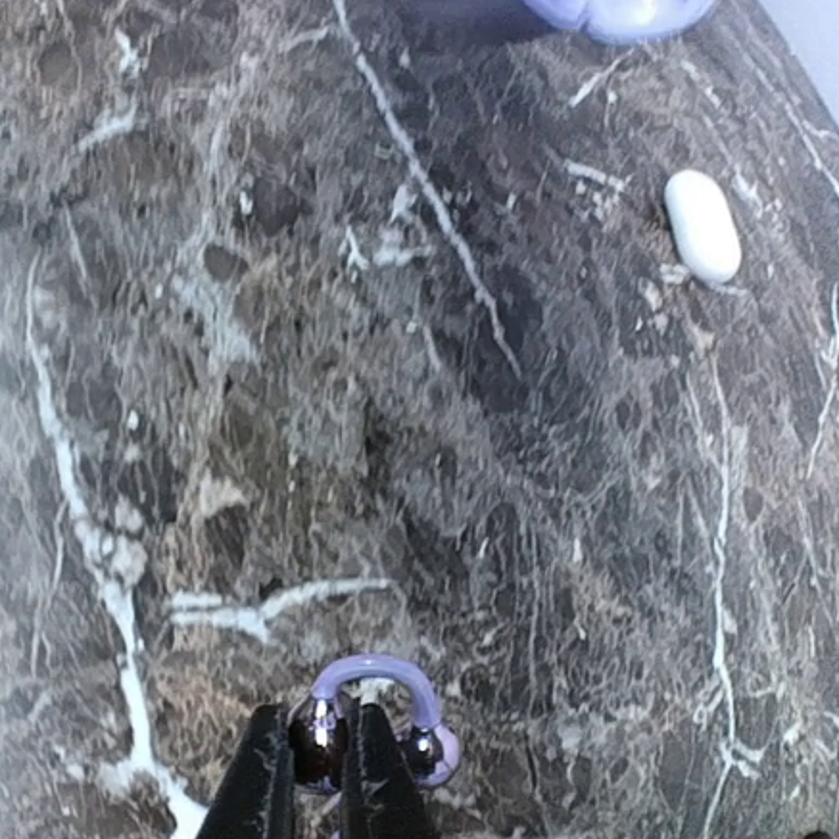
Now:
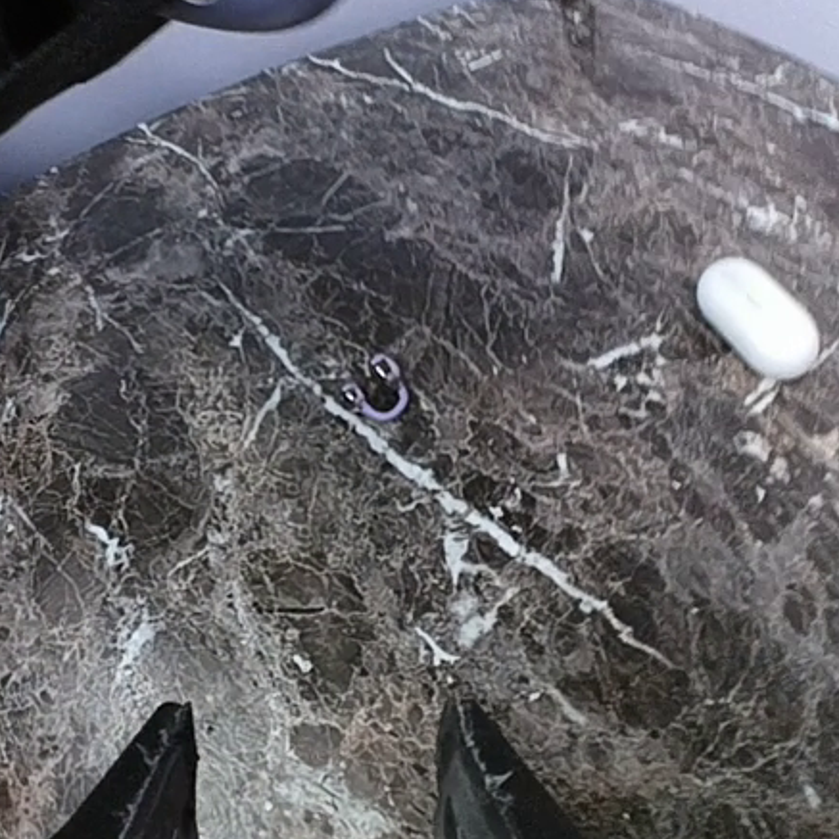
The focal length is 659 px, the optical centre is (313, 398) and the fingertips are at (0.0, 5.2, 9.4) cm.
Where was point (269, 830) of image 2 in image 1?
[149, 311]
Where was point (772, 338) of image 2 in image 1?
[706, 239]
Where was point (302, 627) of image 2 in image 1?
[258, 180]
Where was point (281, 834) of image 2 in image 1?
[157, 317]
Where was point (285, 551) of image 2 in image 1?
[272, 128]
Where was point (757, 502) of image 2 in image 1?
[634, 326]
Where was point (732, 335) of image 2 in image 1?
[677, 221]
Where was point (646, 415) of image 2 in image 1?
[586, 220]
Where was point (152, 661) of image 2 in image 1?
[119, 144]
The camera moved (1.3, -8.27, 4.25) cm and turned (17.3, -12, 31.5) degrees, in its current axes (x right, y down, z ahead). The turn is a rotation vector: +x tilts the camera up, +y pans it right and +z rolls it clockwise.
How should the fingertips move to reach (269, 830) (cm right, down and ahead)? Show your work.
In image 1: (149, 311)
Lens distortion: too large to triangulate
Depth ≈ 18.0 cm
Right of the camera ≈ -1.4 cm
Down from the camera ≈ 13.8 cm
Offset = (right, down, depth) - fingertips = (-1.4, 13.8, 18.0) - (0.0, 5.2, 9.4) = (-1.4, 8.6, 8.6) cm
Would closing now pinch that exact spot? no
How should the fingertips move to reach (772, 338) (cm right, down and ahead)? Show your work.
In image 1: (706, 239)
Lens distortion: too large to triangulate
Depth ≈ 22.8 cm
Right of the camera ≈ 19.1 cm
Down from the camera ≈ -2.5 cm
Offset = (right, down, depth) - fingertips = (19.1, -2.5, 22.8) - (0.0, 5.2, 9.4) = (19.1, -7.7, 13.4) cm
Would closing now pinch that exact spot? no
